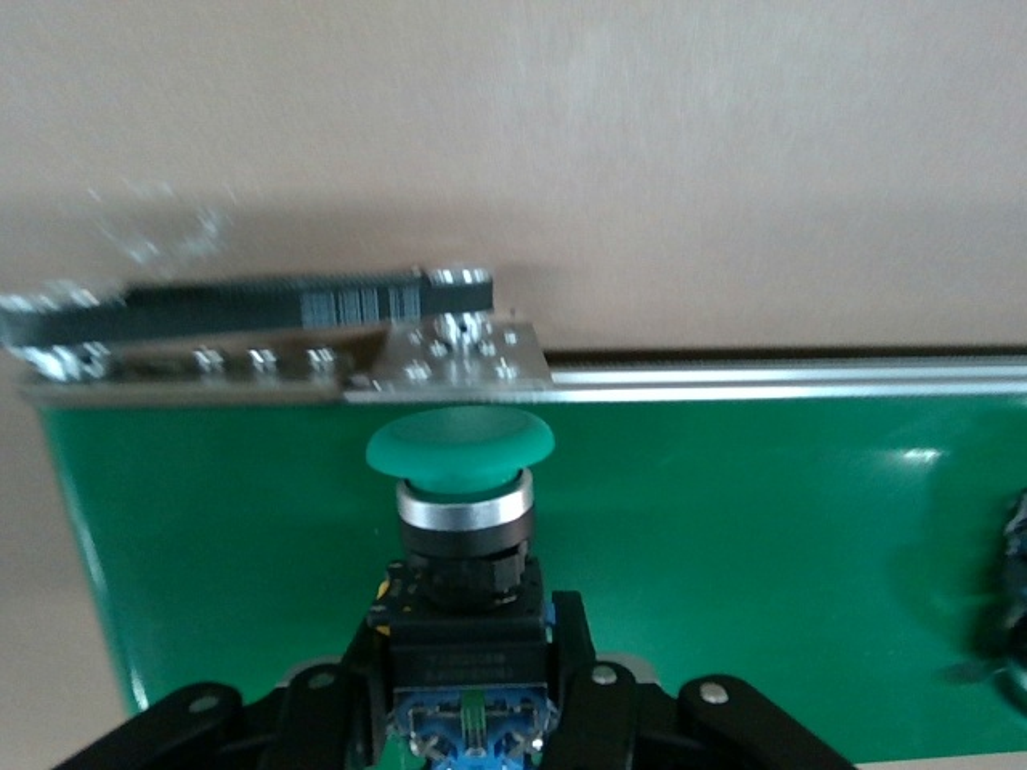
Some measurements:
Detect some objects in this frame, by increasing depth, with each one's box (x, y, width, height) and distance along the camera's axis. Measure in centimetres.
1. black plastic part: [367, 558, 180, 133]; 12.4 cm
2. black plastic part: [408, 542, 120, 71]; 12.5 cm
3. black plastic part: [0, 271, 493, 77]; 17.0 cm
4. metal bracket: [347, 318, 205, 85]; 18.1 cm

